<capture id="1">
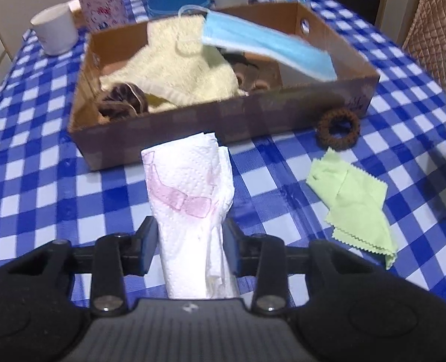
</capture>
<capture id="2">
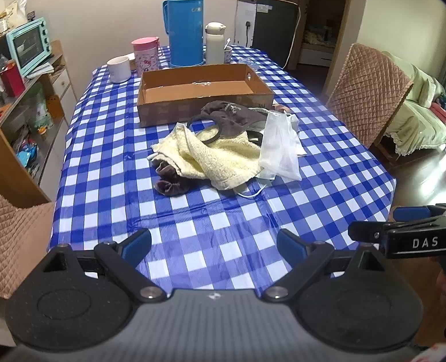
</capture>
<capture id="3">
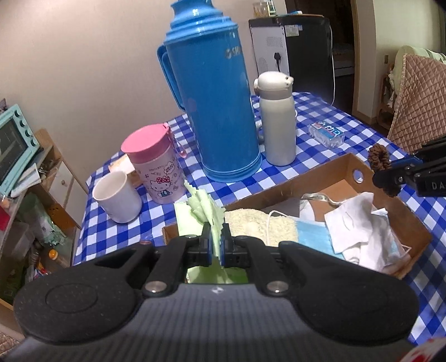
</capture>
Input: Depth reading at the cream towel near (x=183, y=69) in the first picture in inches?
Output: 11.1 in
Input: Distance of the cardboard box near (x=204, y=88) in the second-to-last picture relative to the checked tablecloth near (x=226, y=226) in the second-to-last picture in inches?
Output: 18.0 in
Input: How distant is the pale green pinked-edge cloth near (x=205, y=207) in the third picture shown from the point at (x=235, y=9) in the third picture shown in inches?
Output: 42.6 in
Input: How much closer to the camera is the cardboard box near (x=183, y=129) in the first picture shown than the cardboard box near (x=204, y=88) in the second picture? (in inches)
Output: 14.2 in
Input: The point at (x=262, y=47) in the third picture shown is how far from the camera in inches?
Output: 34.5 in
